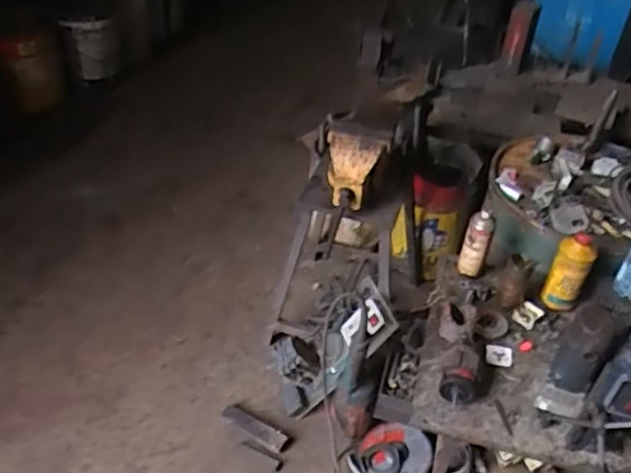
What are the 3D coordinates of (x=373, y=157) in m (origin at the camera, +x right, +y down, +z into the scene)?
(0.123, -0.168, 1.389)

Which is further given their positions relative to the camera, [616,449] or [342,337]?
[342,337]

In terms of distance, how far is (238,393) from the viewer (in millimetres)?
1660

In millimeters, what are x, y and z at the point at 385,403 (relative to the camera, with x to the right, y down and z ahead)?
(150, 359, 1400)

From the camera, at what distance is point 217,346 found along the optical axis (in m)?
1.77

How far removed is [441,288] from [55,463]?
1002 mm

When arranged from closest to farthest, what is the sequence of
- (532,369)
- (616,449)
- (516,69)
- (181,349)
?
(616,449) → (532,369) → (181,349) → (516,69)

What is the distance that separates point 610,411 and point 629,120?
1279 mm

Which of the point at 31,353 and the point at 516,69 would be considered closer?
the point at 31,353

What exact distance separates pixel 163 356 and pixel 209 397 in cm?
17.6

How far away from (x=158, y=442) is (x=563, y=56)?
184.1 centimetres

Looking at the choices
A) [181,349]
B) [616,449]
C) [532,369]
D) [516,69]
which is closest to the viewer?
[616,449]

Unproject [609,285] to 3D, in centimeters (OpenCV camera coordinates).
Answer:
(72.0, 12.0, 159.5)

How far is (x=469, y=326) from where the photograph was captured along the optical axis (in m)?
1.44

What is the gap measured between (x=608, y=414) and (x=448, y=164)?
3.369 ft

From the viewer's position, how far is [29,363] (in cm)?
166.5

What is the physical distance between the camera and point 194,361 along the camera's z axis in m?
1.74

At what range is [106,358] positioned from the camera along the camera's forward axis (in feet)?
5.60

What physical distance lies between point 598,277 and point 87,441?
130.8 centimetres

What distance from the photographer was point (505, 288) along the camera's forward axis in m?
1.52

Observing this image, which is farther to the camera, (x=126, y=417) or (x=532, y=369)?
(x=126, y=417)

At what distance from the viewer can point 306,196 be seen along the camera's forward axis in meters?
1.60

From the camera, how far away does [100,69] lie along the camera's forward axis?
2.45 m
